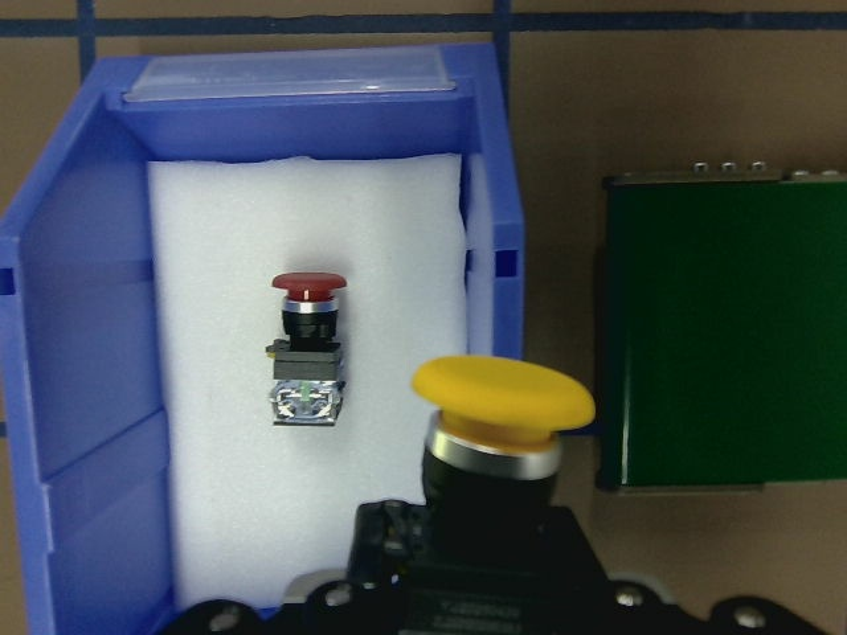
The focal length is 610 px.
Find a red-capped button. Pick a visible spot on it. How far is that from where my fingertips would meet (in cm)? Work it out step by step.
Where the fingertips would meet: at (474, 540), depth ≈ 16.0 cm
Red-capped button: at (305, 285), depth ≈ 30.6 cm
Ahead = object depth - fingertip depth = 30.6 - 16.0 = 14.6 cm
Right of the fingertips ≈ -7.3 cm
Down from the fingertips ≈ -7.5 cm
Straight-line distance = √(ahead² + right² + down²) = √(14.6² + (-7.3)² + (-7.5)²) = 18.0 cm
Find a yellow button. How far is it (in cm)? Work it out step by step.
Position in the image: (498, 402)
Edge pixels: (413, 382), (589, 422)
Span in pixels = √((589 - 413)² + (422 - 382)²) = 180 px
Real span ≈ 4.2 cm
Depth = focal length × real span / span in pixels = 610 × 4.2 / 180 = 14.2 cm
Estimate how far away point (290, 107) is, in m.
0.296
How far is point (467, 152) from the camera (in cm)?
31.1
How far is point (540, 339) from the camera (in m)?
0.375
